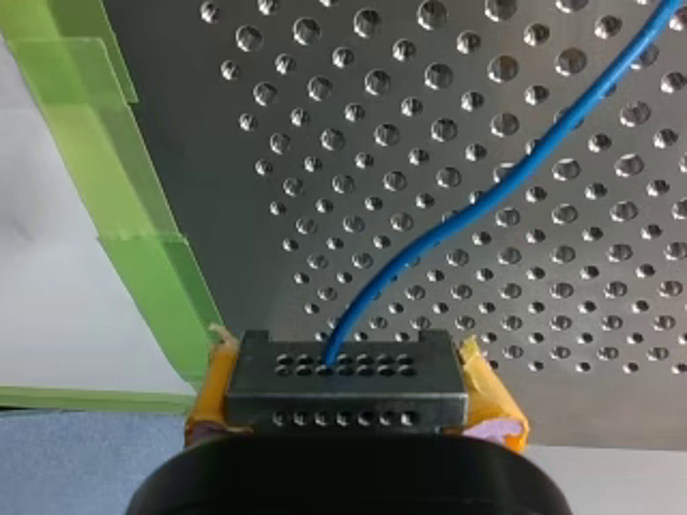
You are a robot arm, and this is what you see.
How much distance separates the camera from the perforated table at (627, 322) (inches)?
~10.9 inches
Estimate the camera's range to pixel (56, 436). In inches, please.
~17.3 inches
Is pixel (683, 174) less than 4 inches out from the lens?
no
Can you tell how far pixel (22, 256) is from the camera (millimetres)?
~321 millimetres
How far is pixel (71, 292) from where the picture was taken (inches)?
~13.2 inches
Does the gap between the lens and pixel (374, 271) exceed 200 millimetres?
yes
